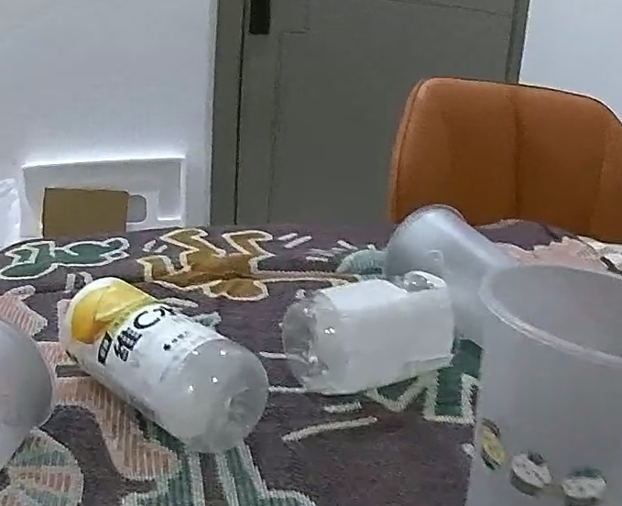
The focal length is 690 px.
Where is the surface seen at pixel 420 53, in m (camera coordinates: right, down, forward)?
(0.292, -0.563, 1.836)

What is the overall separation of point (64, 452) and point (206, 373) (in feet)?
0.311

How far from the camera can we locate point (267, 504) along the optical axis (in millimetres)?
320

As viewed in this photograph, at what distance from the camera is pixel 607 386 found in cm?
17.8

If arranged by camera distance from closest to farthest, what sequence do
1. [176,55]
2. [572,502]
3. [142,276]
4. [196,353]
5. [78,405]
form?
[572,502], [196,353], [78,405], [142,276], [176,55]

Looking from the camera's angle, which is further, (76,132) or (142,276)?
(76,132)

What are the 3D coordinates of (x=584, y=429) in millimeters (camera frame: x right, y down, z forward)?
(81, 50, 185)

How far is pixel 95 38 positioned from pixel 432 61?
0.908 m

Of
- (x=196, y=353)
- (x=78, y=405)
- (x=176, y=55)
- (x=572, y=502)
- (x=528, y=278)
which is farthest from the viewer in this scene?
(x=176, y=55)

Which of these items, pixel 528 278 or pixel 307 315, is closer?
pixel 528 278

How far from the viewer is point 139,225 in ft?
5.979

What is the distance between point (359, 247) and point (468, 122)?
1.321ft

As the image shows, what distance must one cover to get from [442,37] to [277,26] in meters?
0.459

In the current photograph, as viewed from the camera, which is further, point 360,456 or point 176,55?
point 176,55

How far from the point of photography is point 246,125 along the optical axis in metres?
1.820

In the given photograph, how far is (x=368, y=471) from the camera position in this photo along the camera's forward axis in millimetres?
350

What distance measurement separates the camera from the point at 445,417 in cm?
39.9

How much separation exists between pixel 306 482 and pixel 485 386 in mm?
158

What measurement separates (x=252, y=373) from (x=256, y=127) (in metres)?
1.531

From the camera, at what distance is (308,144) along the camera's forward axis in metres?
1.868

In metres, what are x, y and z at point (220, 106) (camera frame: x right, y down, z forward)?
(-0.242, -0.394, 1.788)

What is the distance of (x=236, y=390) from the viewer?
0.351 m

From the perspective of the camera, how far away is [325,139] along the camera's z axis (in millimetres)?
1874
